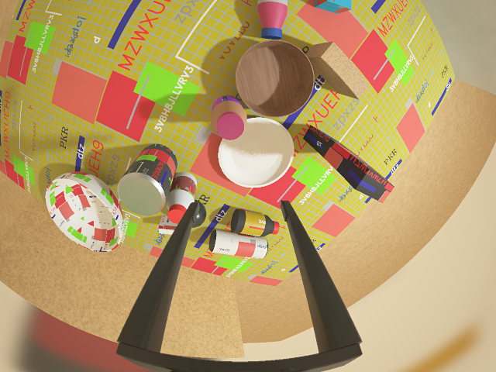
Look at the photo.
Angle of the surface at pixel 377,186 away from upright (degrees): 90
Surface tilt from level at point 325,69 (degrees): 90
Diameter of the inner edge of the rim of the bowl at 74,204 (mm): 186
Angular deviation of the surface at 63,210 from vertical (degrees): 24
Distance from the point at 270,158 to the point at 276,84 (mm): 135
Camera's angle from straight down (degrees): 34
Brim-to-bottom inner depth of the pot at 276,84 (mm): 42
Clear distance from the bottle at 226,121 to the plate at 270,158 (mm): 5
